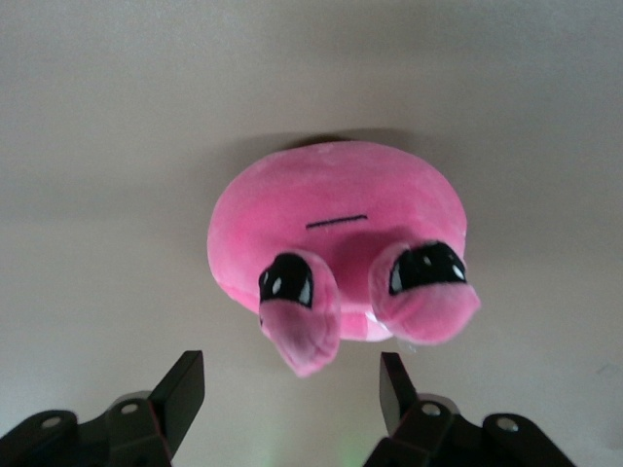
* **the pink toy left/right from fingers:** 2.2cm to the right
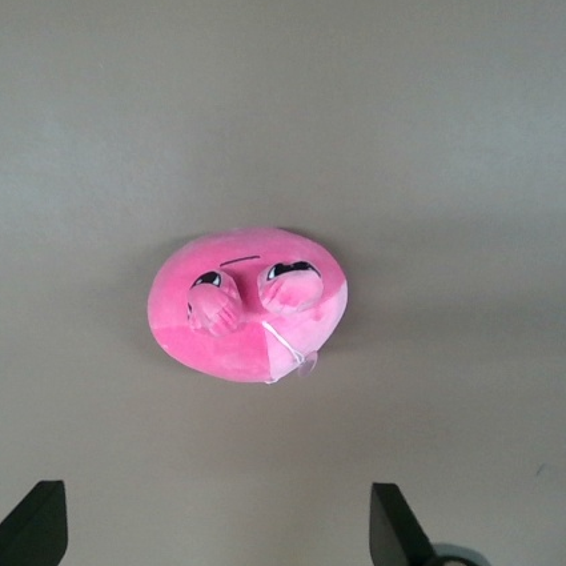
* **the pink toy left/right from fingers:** 0.8cm to the right
